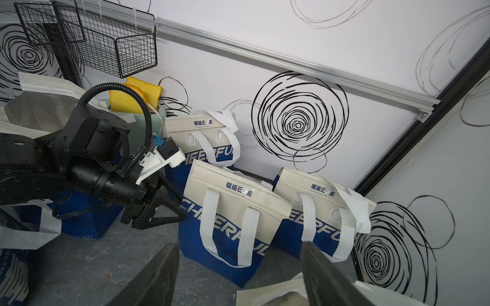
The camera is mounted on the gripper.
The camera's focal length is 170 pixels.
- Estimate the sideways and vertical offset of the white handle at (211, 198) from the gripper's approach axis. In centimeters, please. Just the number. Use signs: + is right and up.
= -5.1, -11.2
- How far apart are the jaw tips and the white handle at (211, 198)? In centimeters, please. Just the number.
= 21.0
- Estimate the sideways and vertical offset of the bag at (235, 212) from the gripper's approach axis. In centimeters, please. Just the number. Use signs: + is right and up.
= -1.0, -13.5
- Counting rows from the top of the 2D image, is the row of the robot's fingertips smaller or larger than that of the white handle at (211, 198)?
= larger
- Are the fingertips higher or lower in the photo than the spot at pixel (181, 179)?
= lower
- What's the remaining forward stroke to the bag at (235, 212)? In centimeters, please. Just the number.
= 16.4
